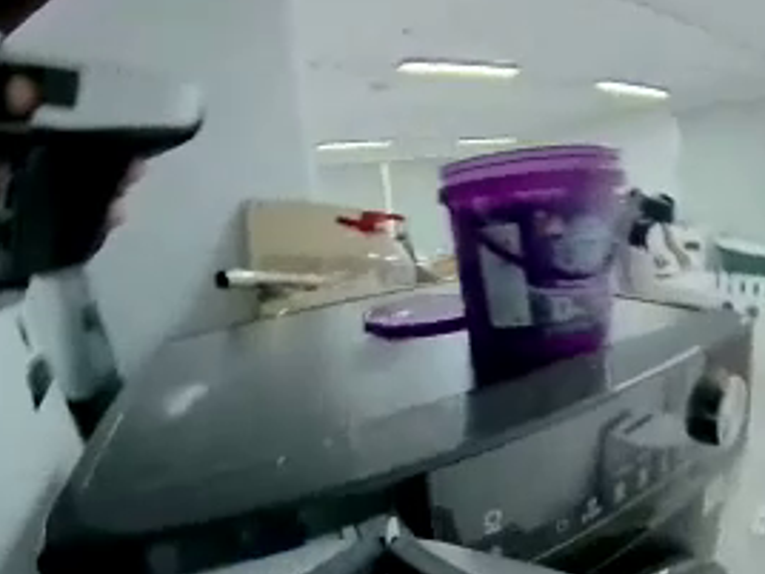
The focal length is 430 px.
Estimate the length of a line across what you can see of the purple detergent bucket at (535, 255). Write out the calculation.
Actual span ≈ 13.5 cm
Opposite edges: (458, 274), (619, 249)
Span in the image = √((619 − 458)² + (274 − 249)²) = 163 px
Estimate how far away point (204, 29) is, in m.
1.327
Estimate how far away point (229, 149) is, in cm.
146.1
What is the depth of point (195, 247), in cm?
146.5
